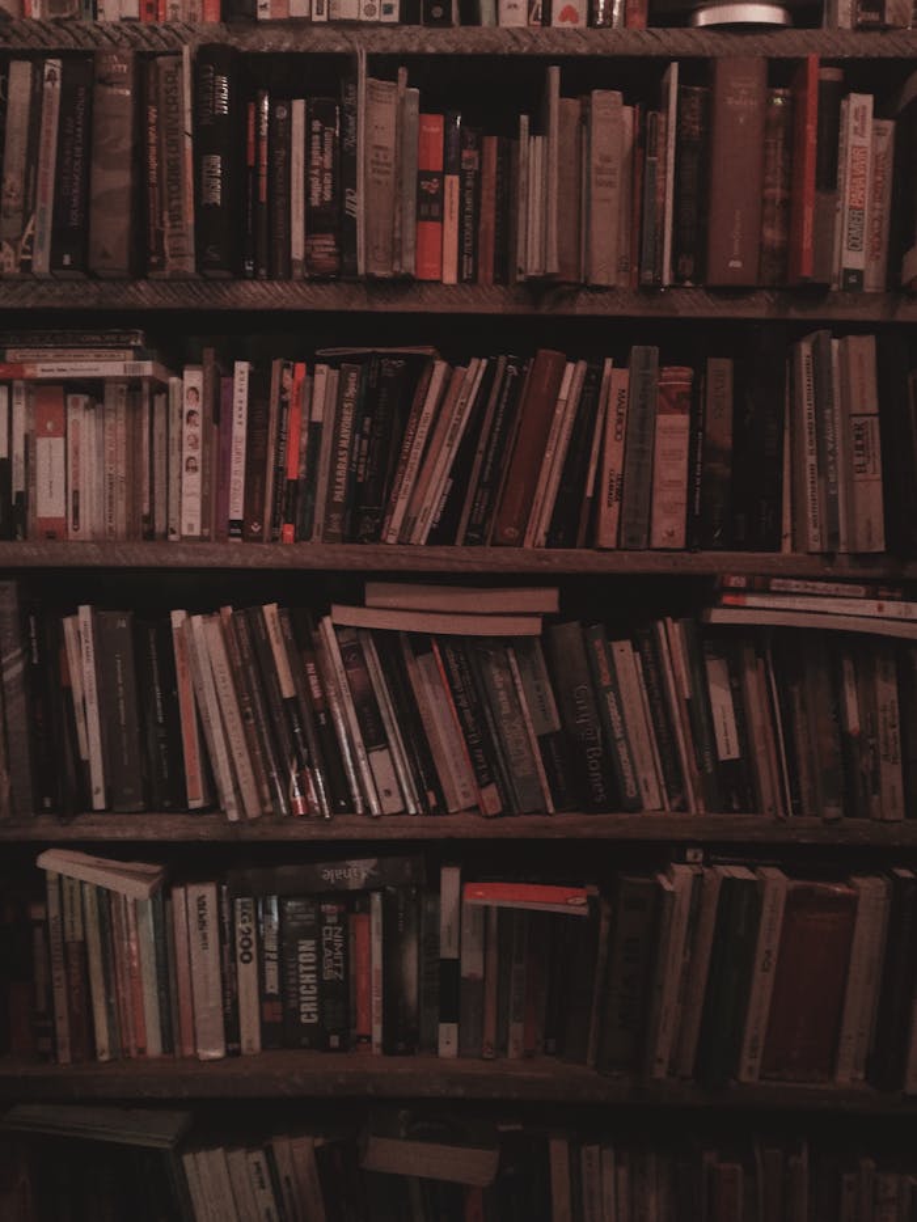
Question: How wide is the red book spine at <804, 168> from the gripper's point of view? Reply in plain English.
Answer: Somewhere near 0.02 metres.

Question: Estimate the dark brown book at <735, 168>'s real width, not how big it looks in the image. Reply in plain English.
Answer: I'd estimate 0.05 metres.

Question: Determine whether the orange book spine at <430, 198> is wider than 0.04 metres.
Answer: nope

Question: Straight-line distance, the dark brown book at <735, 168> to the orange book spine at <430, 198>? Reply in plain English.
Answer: Just about 0.33 metres.

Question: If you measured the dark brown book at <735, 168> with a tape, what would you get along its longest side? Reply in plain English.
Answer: around 0.24 metres

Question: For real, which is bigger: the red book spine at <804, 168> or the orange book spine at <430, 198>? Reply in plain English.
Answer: In real life, the red book spine.

